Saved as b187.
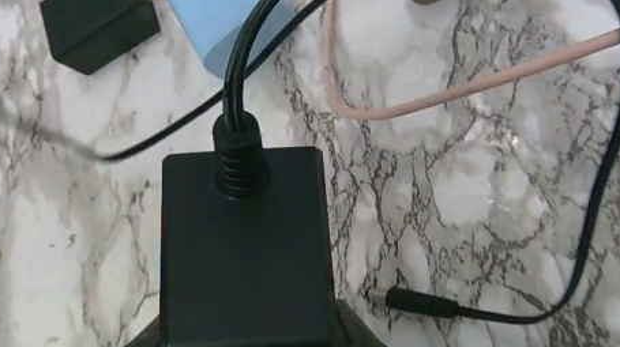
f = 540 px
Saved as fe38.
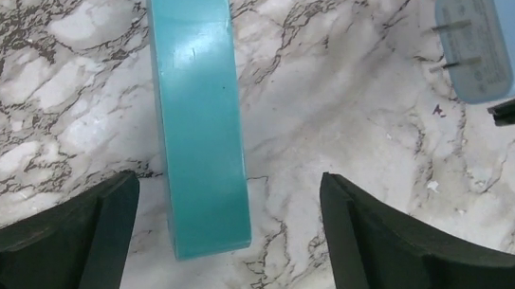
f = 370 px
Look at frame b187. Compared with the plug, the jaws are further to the right in the image.
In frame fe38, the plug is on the right.
